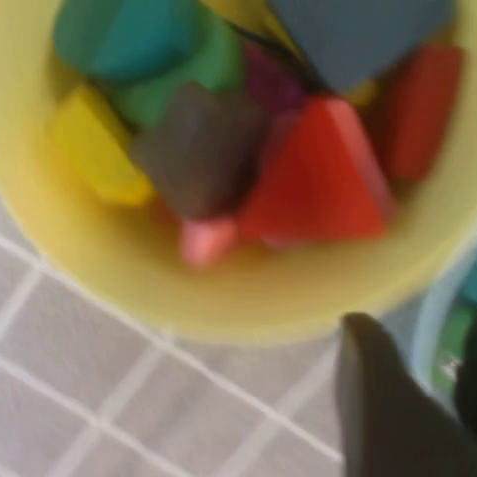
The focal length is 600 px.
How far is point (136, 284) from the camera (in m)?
0.151
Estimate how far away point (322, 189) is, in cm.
14.4
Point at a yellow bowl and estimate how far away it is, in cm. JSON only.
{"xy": [264, 297], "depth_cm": 15.1}
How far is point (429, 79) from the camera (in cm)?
14.1
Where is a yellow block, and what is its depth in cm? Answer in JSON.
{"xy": [88, 134], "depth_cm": 14.5}
